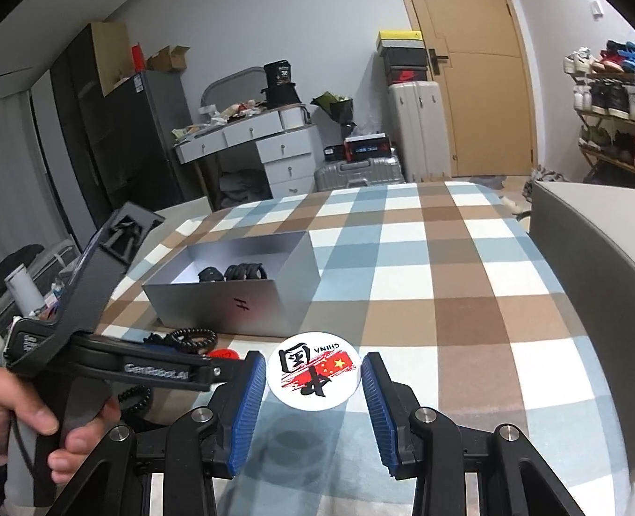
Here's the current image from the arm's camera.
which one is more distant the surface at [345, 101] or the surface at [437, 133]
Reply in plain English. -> That's the surface at [345, 101].
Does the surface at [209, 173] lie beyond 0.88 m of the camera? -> Yes.
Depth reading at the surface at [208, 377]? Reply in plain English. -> It's roughly 0.14 m from the lens.
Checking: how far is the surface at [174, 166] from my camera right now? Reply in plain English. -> Looks like 1.88 m.
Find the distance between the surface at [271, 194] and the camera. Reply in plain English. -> About 2.01 m.
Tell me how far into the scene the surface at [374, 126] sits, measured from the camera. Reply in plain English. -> Approximately 1.69 m.
